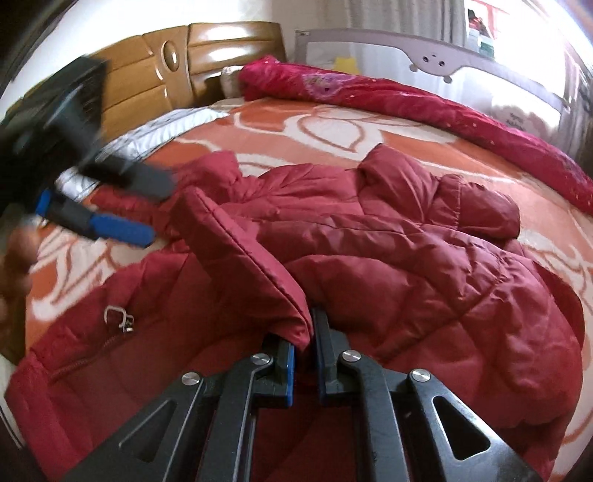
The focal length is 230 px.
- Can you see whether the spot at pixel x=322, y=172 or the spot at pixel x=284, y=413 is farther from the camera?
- the spot at pixel x=322, y=172
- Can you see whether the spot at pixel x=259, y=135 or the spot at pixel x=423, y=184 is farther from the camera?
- the spot at pixel x=259, y=135
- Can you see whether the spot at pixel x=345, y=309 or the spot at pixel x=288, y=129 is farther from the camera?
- the spot at pixel x=288, y=129
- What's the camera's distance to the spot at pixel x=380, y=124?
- about 22 in
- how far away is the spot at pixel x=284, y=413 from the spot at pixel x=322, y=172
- about 11 in
